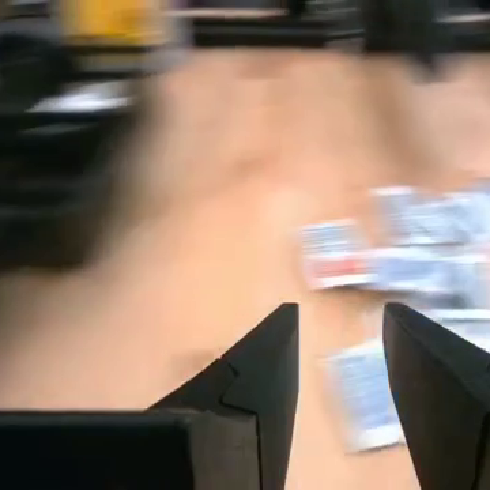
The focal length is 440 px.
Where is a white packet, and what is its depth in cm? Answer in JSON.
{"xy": [357, 366], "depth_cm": 21.0}
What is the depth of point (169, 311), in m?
0.238
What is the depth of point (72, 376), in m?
0.207
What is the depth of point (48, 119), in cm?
29.5
